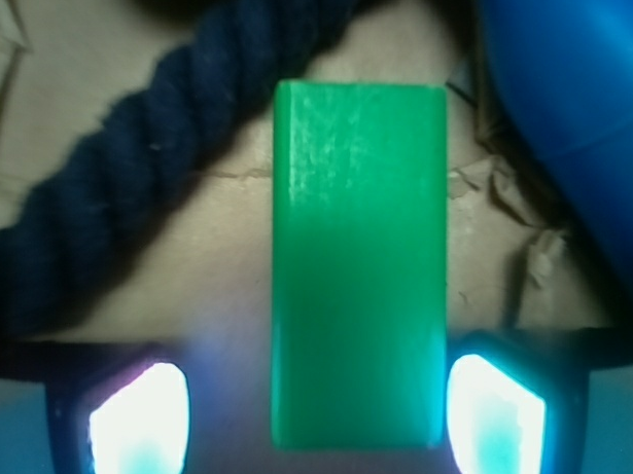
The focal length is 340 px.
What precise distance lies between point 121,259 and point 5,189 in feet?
0.095

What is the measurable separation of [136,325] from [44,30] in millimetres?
66

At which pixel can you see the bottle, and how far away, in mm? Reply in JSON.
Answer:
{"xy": [576, 77], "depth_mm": 49}

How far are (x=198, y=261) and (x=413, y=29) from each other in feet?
0.218

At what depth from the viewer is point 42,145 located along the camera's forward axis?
0.064 m

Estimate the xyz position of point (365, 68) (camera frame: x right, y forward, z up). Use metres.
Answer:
(0.010, 0.071, 0.035)

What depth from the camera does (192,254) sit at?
66mm

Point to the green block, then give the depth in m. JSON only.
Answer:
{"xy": [360, 265], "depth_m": 0.056}

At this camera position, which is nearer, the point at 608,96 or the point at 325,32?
the point at 608,96

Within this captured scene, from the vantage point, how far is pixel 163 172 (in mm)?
60

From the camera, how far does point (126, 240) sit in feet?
0.212

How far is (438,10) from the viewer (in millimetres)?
73

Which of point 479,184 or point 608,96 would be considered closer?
point 608,96

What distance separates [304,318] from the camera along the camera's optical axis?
5.5cm

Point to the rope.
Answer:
(145,169)

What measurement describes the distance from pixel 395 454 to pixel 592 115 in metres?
0.071

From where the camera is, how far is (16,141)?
6.3 cm

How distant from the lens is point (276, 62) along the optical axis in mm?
63

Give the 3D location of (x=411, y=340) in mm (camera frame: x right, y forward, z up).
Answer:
(16, 55, -17)
